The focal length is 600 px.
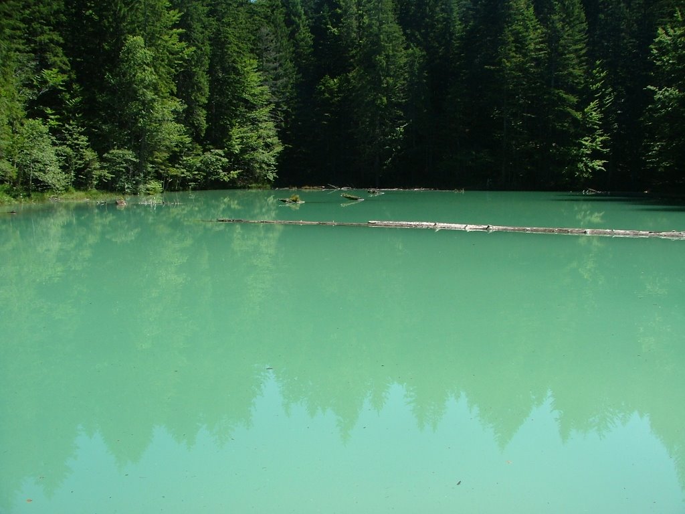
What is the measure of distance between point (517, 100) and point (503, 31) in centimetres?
447

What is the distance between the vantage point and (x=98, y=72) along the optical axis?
2827 centimetres

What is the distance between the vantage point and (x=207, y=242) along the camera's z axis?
44.4 ft

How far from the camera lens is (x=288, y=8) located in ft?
158

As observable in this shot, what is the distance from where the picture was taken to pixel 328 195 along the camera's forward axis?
30594mm

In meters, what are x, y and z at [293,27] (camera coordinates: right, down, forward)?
(-3.74, -17.43, 45.53)

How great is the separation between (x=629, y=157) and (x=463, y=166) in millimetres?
9059

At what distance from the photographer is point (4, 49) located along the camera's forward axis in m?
20.8

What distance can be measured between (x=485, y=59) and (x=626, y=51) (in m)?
7.87

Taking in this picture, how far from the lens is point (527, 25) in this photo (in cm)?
3353

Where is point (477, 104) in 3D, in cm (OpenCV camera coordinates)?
(840, -952, 3728)

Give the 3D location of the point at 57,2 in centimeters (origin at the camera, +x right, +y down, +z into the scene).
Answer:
(-1229, -1096, 2578)

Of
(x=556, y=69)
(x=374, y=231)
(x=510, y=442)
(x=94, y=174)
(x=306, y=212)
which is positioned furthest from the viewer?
(x=556, y=69)

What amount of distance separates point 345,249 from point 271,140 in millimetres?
26417

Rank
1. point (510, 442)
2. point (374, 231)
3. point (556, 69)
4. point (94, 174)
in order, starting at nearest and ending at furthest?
1. point (510, 442)
2. point (374, 231)
3. point (94, 174)
4. point (556, 69)

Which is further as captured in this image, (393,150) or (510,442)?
(393,150)

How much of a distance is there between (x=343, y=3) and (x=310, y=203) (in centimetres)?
2221

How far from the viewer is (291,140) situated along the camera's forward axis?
4172 centimetres

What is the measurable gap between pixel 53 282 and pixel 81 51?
2244 centimetres

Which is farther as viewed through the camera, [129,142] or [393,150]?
[393,150]

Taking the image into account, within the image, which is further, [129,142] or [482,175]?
[482,175]

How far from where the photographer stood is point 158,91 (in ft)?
93.4

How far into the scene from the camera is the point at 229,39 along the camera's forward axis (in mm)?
35219
